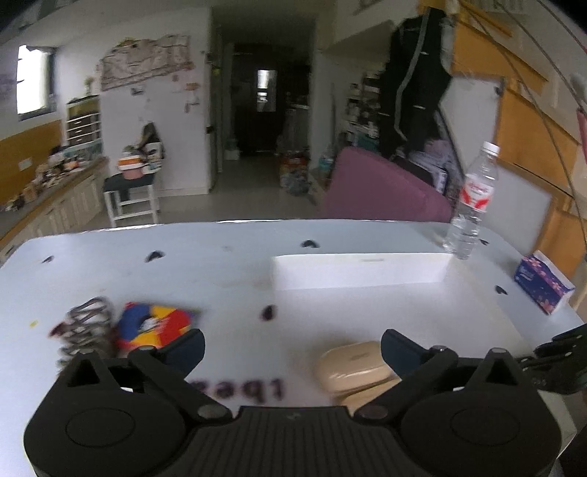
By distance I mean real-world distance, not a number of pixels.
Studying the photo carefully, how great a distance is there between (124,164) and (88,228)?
2.219 feet

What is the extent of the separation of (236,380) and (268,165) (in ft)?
11.774

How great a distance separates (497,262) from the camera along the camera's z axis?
440 millimetres

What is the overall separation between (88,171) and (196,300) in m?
2.348

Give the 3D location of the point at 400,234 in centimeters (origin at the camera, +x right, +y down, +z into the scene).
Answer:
(20.6, -6.4, 49.6)

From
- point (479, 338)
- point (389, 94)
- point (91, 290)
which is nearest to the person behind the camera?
point (479, 338)

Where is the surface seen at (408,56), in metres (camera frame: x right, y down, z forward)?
(0.429, -0.790, 0.730)

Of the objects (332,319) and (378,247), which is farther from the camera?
(378,247)

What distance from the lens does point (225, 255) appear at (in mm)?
401

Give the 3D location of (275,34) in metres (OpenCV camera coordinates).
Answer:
(-0.233, -2.988, 2.550)

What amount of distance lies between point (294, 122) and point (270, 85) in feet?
2.911

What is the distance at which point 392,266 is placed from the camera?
13.71 inches

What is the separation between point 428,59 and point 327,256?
84.8 centimetres

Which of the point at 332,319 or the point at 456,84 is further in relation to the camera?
the point at 456,84

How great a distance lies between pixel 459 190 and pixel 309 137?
2.047m

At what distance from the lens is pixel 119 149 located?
2.086 m

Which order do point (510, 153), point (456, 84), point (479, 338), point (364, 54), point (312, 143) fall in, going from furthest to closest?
point (312, 143), point (364, 54), point (456, 84), point (510, 153), point (479, 338)

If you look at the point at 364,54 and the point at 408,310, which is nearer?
the point at 408,310

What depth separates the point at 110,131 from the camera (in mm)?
1956

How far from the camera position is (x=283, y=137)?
3.699 meters

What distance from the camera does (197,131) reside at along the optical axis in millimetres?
2183

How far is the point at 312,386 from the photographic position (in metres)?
0.233

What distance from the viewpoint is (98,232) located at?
1.448 ft
